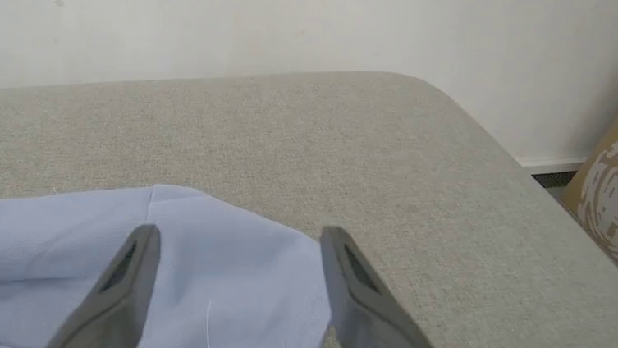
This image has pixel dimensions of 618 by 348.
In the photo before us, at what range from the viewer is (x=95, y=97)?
0.378 meters

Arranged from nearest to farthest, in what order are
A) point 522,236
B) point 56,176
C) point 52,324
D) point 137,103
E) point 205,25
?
point 52,324 → point 56,176 → point 522,236 → point 137,103 → point 205,25

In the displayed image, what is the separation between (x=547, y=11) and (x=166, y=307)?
0.693 meters

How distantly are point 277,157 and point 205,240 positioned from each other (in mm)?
122

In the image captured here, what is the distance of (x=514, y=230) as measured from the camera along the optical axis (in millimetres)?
313

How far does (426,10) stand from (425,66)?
0.298 feet

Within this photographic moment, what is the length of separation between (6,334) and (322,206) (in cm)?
20.5

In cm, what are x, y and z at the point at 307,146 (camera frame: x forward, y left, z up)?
(34.6, 0.2, 2.3)

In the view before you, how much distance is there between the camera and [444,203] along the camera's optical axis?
319 millimetres

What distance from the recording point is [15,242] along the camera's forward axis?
182 mm

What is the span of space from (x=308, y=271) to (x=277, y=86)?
25.6 centimetres

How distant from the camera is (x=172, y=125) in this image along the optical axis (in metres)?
0.344

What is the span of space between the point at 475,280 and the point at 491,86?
1.778 feet

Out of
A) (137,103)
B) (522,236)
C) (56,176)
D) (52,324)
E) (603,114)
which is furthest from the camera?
(603,114)

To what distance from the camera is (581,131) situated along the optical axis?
85.6cm

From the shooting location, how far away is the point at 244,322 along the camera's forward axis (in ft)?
0.700

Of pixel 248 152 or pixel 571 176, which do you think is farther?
pixel 571 176

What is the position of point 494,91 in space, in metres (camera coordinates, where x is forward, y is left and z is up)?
(0.736, -0.307, 0.138)

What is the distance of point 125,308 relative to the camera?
76mm

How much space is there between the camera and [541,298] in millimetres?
269

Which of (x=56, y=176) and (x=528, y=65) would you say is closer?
(x=56, y=176)

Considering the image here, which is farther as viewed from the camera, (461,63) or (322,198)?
(461,63)

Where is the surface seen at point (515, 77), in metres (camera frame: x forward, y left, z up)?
(0.728, -0.336, 0.158)
